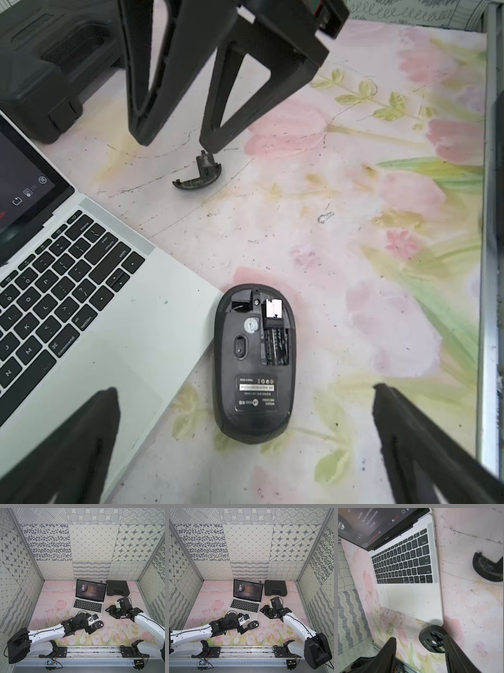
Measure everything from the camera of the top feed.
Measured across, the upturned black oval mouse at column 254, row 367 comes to six centimetres.
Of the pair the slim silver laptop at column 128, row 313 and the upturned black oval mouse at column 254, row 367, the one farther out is the slim silver laptop.
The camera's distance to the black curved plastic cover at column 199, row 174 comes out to thirty-one centimetres.
